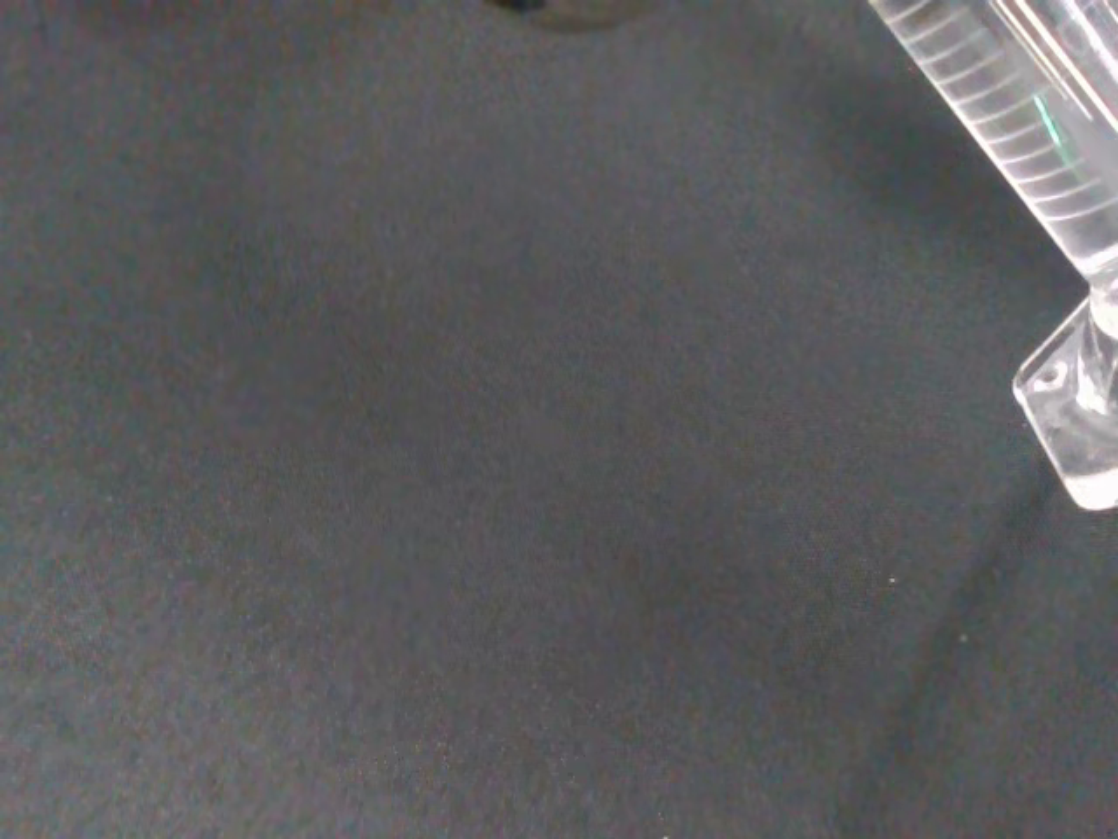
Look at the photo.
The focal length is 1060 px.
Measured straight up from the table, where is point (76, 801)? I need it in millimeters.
0 mm.
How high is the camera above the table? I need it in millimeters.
220 mm.
